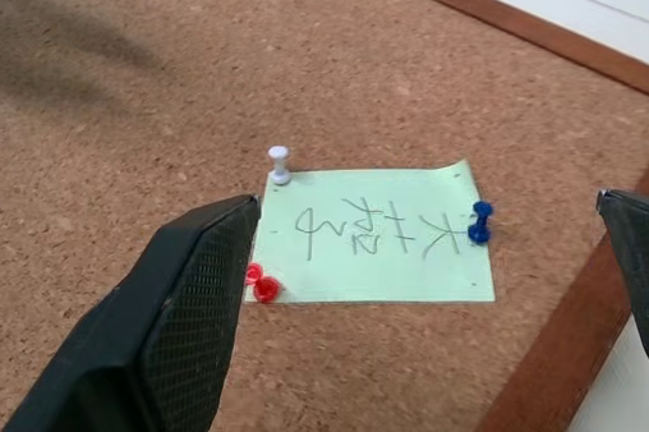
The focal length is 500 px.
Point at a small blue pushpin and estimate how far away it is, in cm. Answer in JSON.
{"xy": [478, 230], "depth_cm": 16.1}
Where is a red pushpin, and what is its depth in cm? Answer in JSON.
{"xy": [267, 288], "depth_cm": 15.0}
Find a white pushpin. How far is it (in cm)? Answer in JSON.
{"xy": [279, 175], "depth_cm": 17.8}
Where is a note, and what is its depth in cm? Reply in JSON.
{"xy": [344, 234], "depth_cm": 16.5}
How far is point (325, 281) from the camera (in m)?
0.15
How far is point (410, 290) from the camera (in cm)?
15.2
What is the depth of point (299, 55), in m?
0.23
